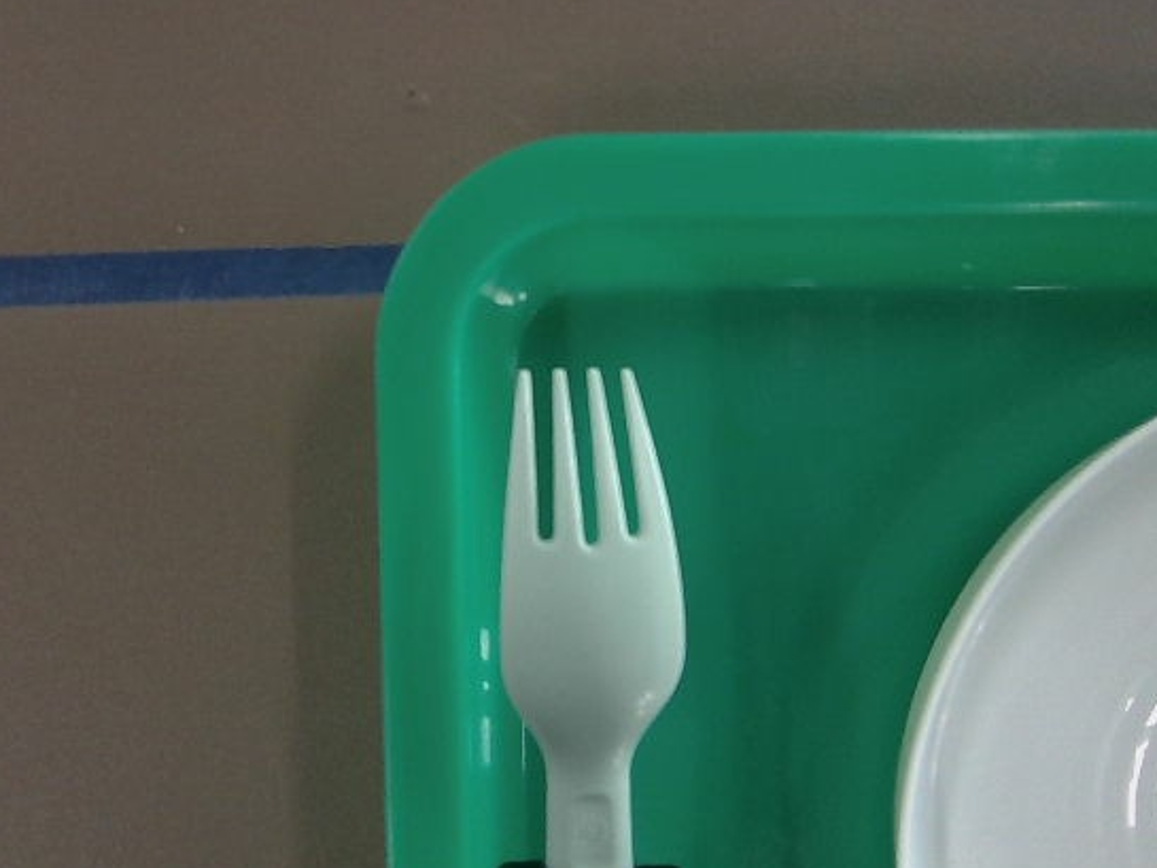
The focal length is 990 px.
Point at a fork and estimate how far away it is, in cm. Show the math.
Position in the image: (589, 612)
Edges: (499, 632), (684, 632)
Apparent size = 684 - 499 = 185 px
Actual size ≈ 2.6 cm
Distance = focal length × actual size / apparent size = 990 × 2.6 / 185 = 13.9 cm
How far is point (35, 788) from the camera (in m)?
0.201
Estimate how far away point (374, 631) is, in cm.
20.2
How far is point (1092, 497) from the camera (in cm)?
18.6
